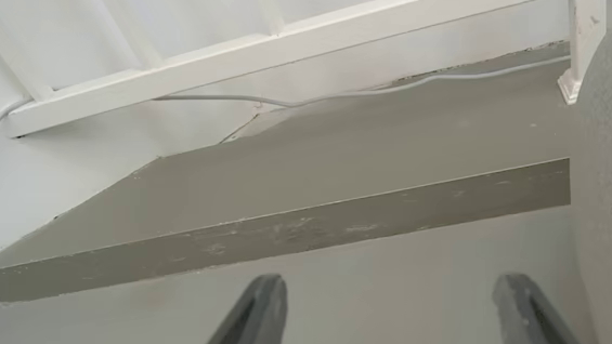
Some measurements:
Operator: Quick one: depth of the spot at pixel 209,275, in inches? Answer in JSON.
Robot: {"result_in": 31.6}
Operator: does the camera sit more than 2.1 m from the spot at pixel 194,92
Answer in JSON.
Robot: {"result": false}
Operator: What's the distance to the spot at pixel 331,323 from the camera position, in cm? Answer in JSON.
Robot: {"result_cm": 63.5}
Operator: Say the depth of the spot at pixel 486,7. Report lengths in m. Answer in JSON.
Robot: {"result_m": 0.671}
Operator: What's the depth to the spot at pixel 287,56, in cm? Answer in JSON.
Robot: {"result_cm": 75.4}
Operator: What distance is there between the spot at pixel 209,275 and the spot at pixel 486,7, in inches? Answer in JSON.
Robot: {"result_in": 21.0}
